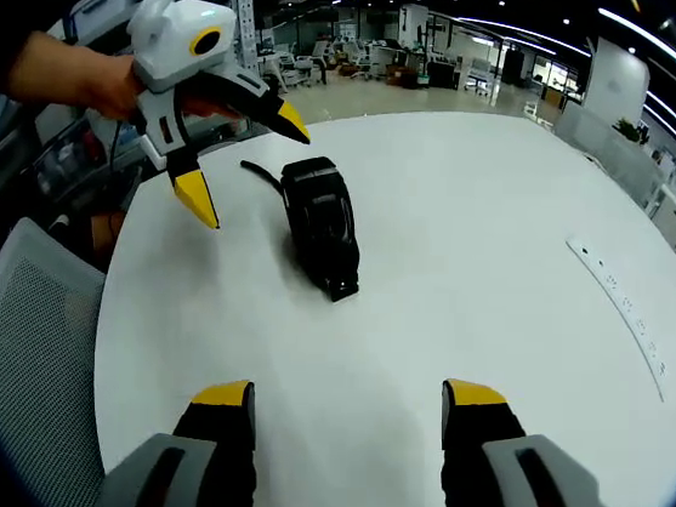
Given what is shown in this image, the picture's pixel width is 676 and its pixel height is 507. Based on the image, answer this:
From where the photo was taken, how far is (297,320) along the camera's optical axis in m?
0.194

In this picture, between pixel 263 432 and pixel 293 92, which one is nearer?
pixel 263 432

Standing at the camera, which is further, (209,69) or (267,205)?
(267,205)

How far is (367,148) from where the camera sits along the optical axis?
0.385 metres

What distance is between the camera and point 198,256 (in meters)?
0.244

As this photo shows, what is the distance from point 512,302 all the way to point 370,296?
0.134 m

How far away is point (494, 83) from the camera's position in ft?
12.086

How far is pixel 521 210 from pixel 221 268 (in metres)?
0.373

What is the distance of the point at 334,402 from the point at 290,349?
0.050 meters

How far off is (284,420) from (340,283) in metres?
0.111

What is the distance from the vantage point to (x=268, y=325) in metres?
0.191

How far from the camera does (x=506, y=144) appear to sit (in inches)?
17.09

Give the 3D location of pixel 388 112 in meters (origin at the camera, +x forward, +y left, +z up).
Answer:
(2.680, -0.582, 1.687)

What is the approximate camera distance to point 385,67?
3.867 meters

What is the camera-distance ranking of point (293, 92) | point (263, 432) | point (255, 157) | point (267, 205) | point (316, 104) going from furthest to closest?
point (293, 92) → point (316, 104) → point (255, 157) → point (267, 205) → point (263, 432)

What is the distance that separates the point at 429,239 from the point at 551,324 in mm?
154

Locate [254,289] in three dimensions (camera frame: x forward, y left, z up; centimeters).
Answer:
(21.5, 7.3, -3.1)

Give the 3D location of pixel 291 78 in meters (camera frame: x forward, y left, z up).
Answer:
(3.554, 0.816, 2.958)

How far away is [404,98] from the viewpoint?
123.23 inches

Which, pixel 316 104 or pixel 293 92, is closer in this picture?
pixel 316 104

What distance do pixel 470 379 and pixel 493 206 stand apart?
228mm

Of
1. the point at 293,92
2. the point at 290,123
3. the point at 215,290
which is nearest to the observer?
the point at 290,123

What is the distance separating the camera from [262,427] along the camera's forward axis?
0.455 ft
